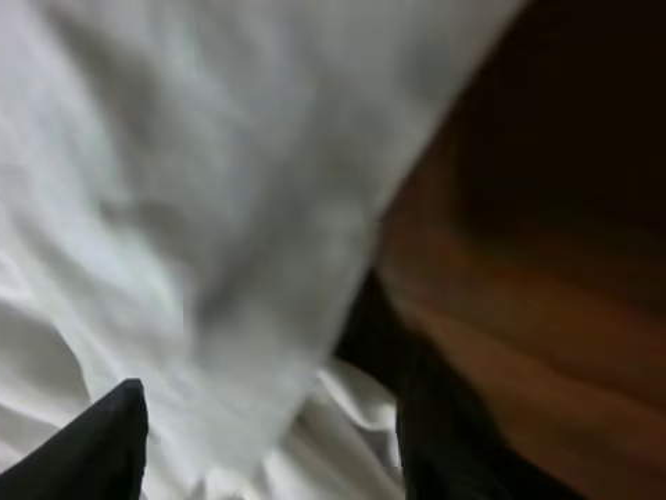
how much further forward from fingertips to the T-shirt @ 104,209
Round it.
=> 6 cm
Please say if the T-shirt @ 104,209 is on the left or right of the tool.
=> left
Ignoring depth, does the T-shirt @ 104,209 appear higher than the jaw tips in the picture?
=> yes
